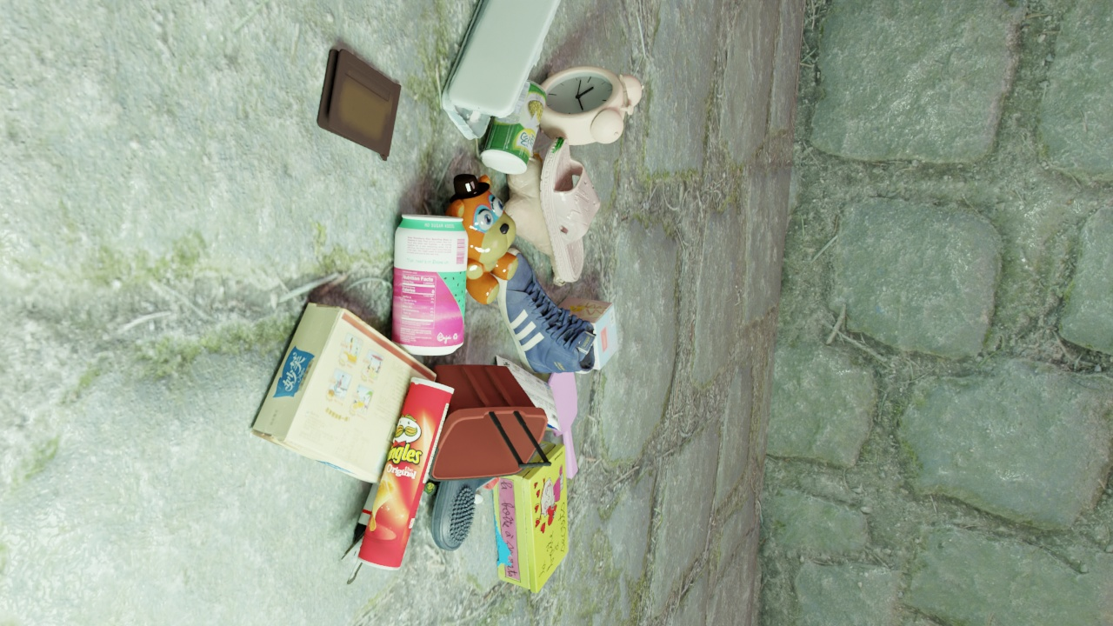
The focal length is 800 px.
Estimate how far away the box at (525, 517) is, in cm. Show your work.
Edges: (541, 443), (549, 577)
True size across the line of sight ≈ 22.1 cm
Apparent size = sqrt((549 - 541)^2 + (577 - 443)^2) = 134 px
Distance = focal length * true size / apparent size = 800 * 22.1 / 134 = 131.9 cm
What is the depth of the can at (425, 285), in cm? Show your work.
Edges: (431, 215), (426, 356)
True size across the line of sight ≈ 17.4 cm
Apparent size = sqrt((431 - 426)^2 + (356 - 215)^2) = 141 px
Distance = focal length * true size / apparent size = 800 * 17.4 / 141 = 98.7 cm
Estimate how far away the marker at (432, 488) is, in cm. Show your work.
Edges: (424, 487), (481, 497)
True size across the line of sight ≈ 8.5 cm
Apparent size = sqrt((481 - 424)^2 + (497 - 487)^2) = 58 px
Distance = focal length * true size / apparent size = 800 * 8.5 / 58 = 117.2 cm
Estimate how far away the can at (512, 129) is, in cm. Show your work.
Edges: (531, 81), (499, 171)
True size across the line of sight ≈ 13.5 cm
Apparent size = sqrt((531 - 499)^2 + (171 - 81)^2) = 96 px
Distance = focal length * true size / apparent size = 800 * 13.5 / 96 = 112.5 cm
